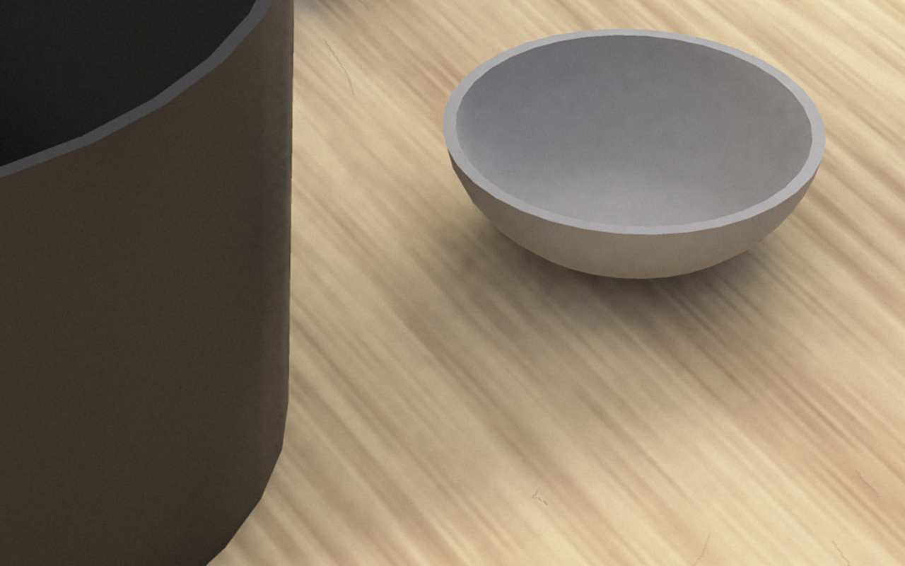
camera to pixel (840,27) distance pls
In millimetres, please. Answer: 818
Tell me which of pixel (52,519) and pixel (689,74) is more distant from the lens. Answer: pixel (689,74)
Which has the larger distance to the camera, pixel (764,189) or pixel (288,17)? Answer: pixel (764,189)
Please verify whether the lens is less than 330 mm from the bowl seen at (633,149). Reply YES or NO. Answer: NO
